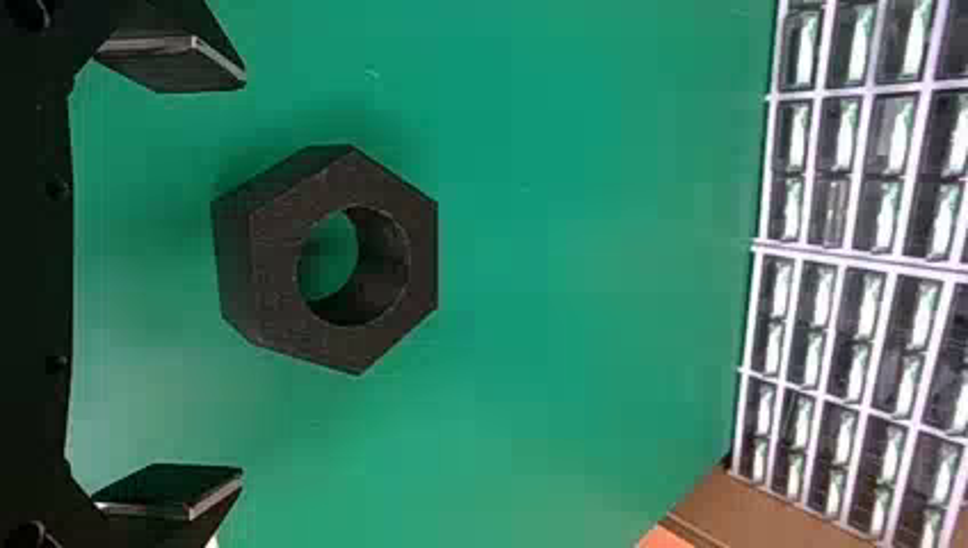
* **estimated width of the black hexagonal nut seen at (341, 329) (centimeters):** 9.2
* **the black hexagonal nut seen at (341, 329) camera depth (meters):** 0.207
